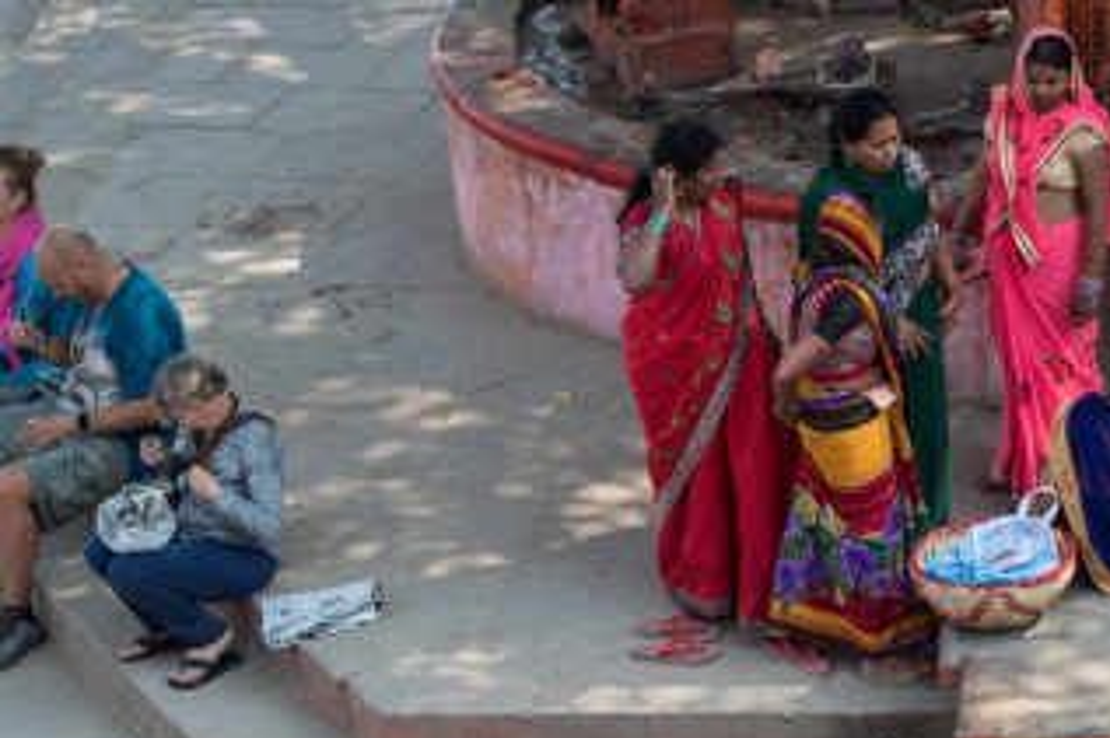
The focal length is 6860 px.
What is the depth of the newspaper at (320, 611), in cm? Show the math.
Edges: (257, 627), (382, 596)
Physical size ~ 37.7 cm
Size in the image = sqrt((382 - 257)**2 + (627 - 596)**2) = 129 px
Depth = focal length * physical size / size in the image = 6860 * 37.7 / 129 = 2004.8 cm
